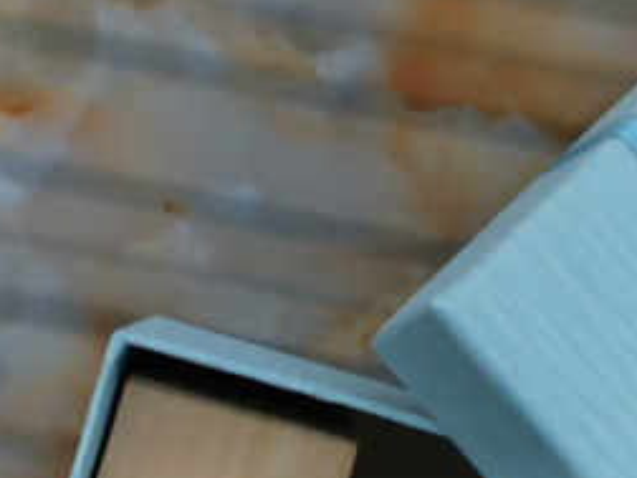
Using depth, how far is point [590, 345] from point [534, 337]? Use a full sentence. Going straight from point [590, 345] to point [534, 337] covers 13 millimetres.
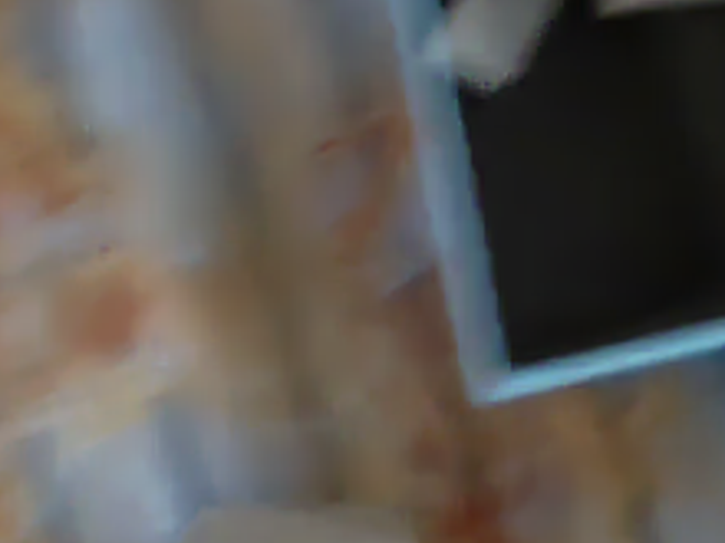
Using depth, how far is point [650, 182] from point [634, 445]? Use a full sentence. Going straight from point [650, 182] to point [634, 445] covers 77 millimetres.
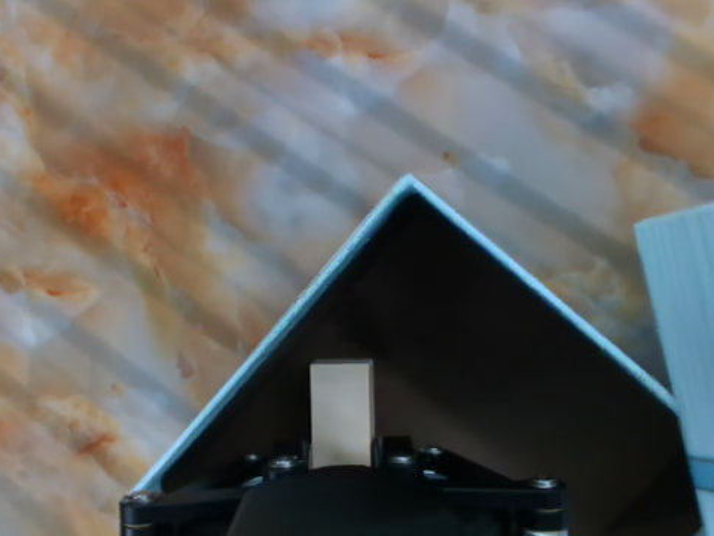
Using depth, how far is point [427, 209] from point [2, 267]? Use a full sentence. Going straight from point [427, 209] to point [2, 267] covers 200 millimetres.
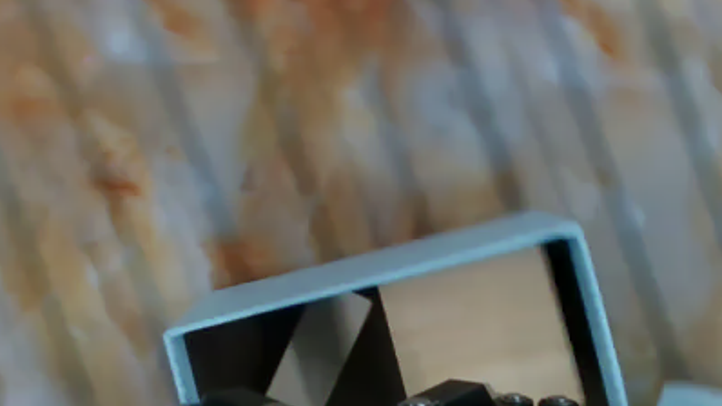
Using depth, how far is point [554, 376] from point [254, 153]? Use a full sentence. Going straight from point [554, 376] to point [254, 153] covers 146 millimetres.
